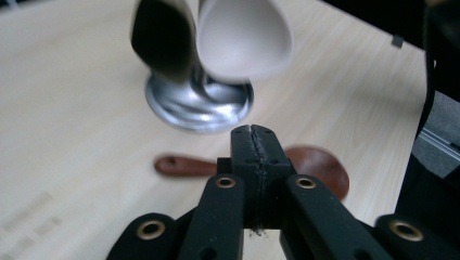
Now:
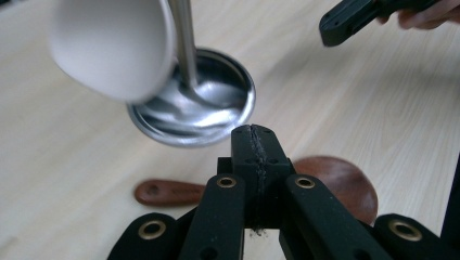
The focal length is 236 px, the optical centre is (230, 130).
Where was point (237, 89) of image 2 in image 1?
[239, 91]
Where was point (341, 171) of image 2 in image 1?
[322, 160]
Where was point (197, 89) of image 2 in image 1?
[207, 88]
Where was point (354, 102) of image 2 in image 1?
[333, 109]
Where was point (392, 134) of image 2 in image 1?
[361, 136]
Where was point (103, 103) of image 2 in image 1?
[125, 92]
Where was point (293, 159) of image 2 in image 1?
[284, 148]
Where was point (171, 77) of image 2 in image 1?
[187, 76]
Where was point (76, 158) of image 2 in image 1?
[102, 135]
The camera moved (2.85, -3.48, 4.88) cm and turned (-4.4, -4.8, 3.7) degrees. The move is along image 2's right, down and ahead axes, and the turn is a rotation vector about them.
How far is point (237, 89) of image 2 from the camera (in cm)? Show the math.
In image 1: (239, 91)
Lens distortion: small
With the camera's turn undone = (239, 91) rotated by (4.4, 4.8, -3.7) degrees = (256, 71)
Parallax in x = 256 - 237 = 19 px
Pixels from centre = 256 - 230 = 26 px
Depth = (focal length × move right - pixels from centre × move ahead) / parallax = (236 × 2.85 - 26 × 4.88) / 19 = (672.6 - 126.88) / 19 = 545.72 / 19 = 28.7 cm
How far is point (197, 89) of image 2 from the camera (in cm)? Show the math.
In image 1: (207, 88)
Lens distortion: small
With the camera's turn undone = (207, 88) rotated by (4.4, 4.8, -3.7) degrees = (223, 70)
Parallax in x = 223 - 197 = 26 px
Pixels from centre = 223 - 230 = -7 px
Depth = (focal length × move right - pixels from centre × move ahead) / parallax = (236 × 2.85 - (-7) × 4.88) / 26 = (672.6 - (-34.16)) / 26 = 706.76 / 26 = 27.2 cm
